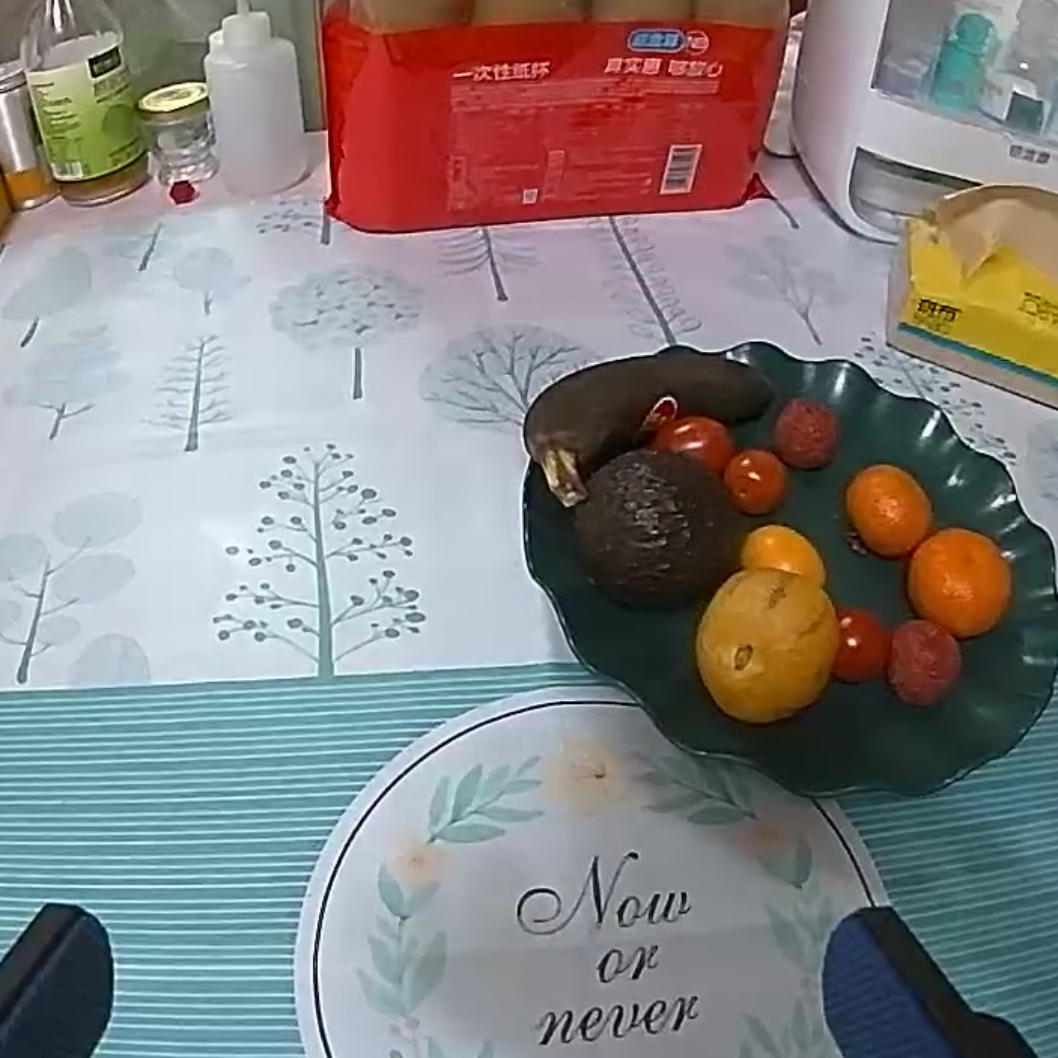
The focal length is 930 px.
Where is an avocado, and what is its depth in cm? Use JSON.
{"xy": [658, 522], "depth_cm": 32.4}
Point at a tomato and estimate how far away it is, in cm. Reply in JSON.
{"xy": [750, 474], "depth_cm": 37.3}
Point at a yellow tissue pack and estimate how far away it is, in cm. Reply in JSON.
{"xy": [992, 271], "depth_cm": 42.5}
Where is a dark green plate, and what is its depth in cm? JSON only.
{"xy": [858, 733], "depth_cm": 32.3}
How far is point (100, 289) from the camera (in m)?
0.509
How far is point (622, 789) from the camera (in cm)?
32.4
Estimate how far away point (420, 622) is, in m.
0.365
